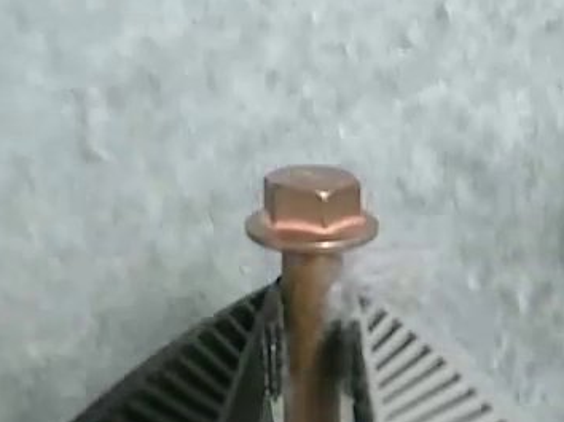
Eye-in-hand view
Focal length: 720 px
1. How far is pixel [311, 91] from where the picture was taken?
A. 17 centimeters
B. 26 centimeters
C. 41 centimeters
B
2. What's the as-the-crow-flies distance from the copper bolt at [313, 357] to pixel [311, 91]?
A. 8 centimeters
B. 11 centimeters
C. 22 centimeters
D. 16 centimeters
D
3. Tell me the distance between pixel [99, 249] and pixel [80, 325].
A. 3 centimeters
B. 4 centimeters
A
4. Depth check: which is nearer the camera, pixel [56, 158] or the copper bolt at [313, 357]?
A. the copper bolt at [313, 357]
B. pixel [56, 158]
A
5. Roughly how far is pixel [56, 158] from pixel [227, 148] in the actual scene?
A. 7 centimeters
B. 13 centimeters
A
